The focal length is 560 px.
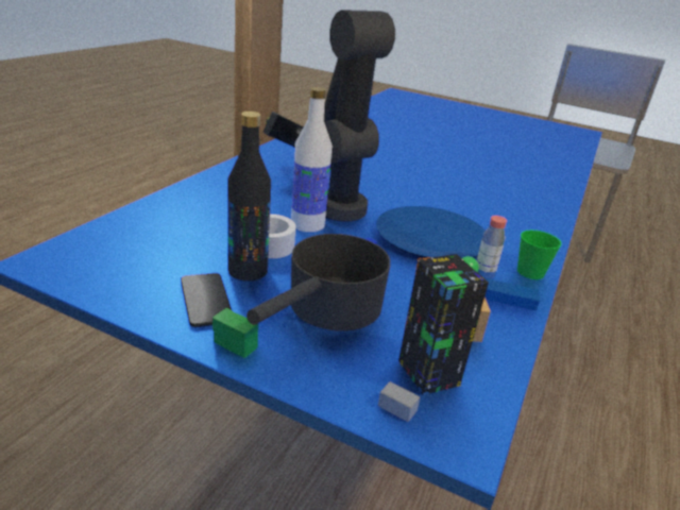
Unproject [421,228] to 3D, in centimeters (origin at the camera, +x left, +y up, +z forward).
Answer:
(-18.7, 6.0, 128.6)

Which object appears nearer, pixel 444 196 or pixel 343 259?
pixel 343 259

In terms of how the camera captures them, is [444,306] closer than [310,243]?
Yes

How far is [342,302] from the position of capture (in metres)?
0.898

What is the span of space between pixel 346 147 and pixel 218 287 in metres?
0.424

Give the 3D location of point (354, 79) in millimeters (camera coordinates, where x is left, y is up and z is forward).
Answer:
(-30, 362, 1150)

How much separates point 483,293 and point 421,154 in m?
1.072

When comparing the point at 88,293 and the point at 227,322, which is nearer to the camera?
the point at 227,322

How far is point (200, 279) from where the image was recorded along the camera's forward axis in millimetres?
1006

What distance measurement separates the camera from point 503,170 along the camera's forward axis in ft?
5.594

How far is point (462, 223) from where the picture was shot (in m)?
1.315

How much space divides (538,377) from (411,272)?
92.5 cm

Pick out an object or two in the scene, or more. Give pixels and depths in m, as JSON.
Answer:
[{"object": "bottle", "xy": [491, 248], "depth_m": 1.094}, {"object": "pot", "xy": [327, 295], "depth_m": 0.895}, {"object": "block", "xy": [512, 294], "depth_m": 1.038}]

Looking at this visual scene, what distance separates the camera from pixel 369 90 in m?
1.174

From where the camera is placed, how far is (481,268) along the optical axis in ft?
3.678

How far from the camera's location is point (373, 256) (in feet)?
3.329

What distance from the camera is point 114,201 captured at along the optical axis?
2.615 m

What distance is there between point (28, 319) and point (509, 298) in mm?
1541
